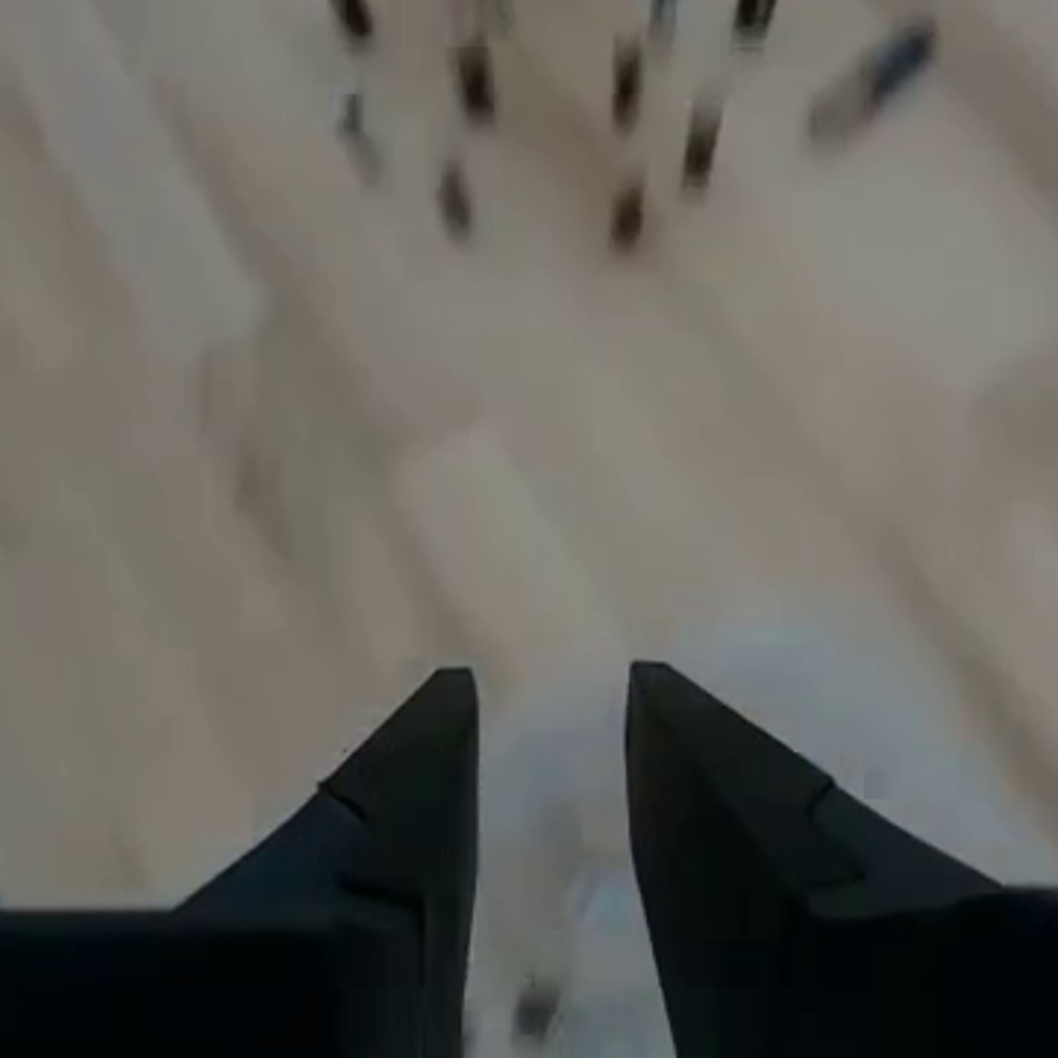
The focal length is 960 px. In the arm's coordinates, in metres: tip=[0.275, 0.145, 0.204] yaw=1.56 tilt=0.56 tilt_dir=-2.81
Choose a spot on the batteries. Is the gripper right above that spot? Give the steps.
Batteries: pixel (627, 74)
Going straight down, the gripper lands at: (615, 696)
Error right in the picture ≈ 0.011 m
Error up in the picture ≈ 0.228 m
Picture right, in the arm's axes = (cos(yaw), sin(yaw)) = (cos(1.56), sin(1.56)) = (0.011, 1.000)
Picture up, in the arm's axes = (-sin(yaw), cos(yaw)) = (-1.000, 0.011)
Move = error right × picture right + error up × picture up = 0.011 × (0.011, 1.000) + 0.228 × (-1.000, 0.011) = (-0.228, 0.014) m
Goal = tip + move = (0.275, 0.145) + (-0.228, 0.014) = (0.047, 0.159) m
Length of the move = √((-0.228)² + 0.014²) = 0.228 m
Lined up (within 0.02 m)? 0.228 ≥ 0.02, so no
